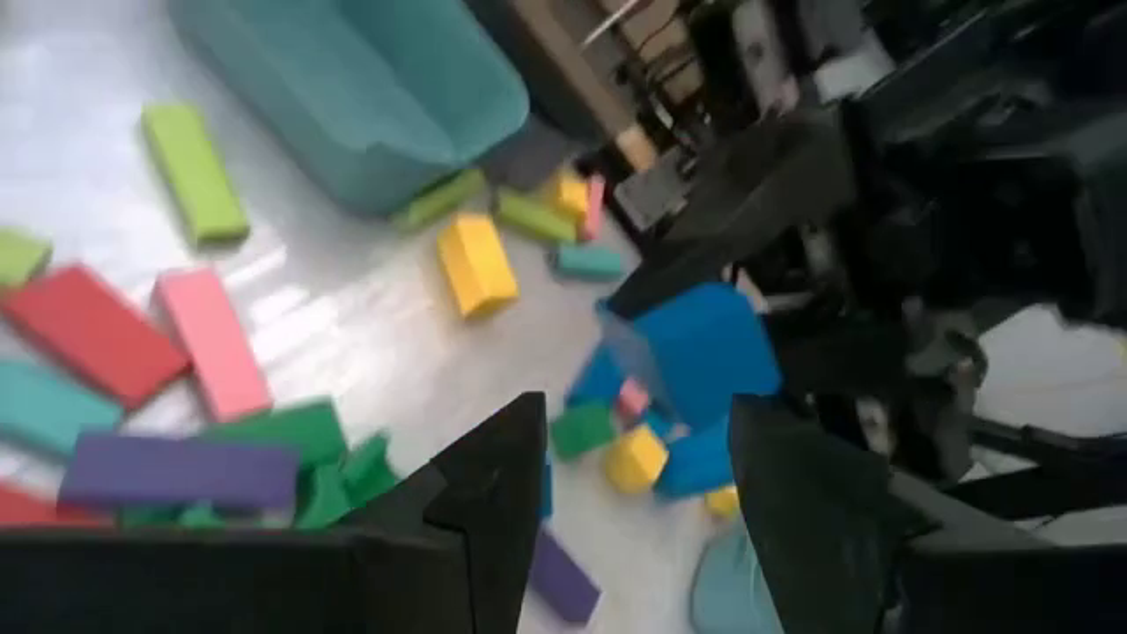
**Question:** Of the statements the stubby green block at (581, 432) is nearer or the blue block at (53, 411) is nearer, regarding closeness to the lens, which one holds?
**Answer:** the blue block is nearer

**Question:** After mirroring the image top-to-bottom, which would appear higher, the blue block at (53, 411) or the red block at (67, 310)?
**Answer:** the blue block

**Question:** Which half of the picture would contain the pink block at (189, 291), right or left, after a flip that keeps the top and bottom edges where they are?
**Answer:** right

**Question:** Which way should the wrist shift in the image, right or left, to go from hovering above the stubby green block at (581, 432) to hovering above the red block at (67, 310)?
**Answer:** left

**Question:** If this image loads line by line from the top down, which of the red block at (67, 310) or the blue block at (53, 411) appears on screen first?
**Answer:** the red block

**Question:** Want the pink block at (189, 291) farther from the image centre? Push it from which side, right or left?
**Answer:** right

